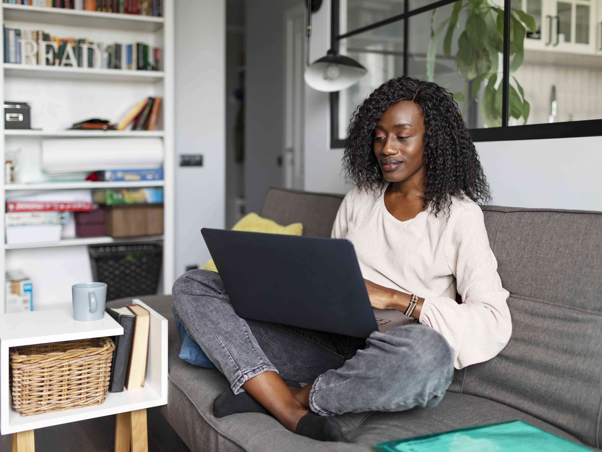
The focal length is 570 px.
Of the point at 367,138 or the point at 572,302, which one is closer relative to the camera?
the point at 572,302

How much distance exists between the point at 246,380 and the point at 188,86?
2.46 m

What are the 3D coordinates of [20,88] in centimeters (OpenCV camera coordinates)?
(-148, -73, 300)

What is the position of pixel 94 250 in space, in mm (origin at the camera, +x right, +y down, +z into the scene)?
(-1129, 132, 3094)

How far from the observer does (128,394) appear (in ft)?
5.10

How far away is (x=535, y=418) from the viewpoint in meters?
1.25

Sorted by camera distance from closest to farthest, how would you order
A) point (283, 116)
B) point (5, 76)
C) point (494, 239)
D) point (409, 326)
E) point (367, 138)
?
point (409, 326) → point (494, 239) → point (367, 138) → point (5, 76) → point (283, 116)

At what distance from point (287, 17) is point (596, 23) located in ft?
10.7

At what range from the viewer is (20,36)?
9.18 feet

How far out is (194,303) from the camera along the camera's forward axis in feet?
4.76

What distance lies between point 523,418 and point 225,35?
4131 millimetres

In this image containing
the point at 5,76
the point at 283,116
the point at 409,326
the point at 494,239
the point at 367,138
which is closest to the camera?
the point at 409,326

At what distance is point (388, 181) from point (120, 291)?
1.92 m

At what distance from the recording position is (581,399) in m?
1.20

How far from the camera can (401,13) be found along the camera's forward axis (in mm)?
2415

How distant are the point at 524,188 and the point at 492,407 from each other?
0.76 metres

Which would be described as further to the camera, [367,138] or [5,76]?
[5,76]

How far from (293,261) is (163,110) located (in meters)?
2.14

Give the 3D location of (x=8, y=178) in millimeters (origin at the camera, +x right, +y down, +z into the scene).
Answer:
(-1467, -236, 2840)

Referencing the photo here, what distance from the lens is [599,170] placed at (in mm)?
1551

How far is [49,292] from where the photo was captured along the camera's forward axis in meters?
3.18

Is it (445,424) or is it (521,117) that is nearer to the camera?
(445,424)

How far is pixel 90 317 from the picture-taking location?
1.52 m
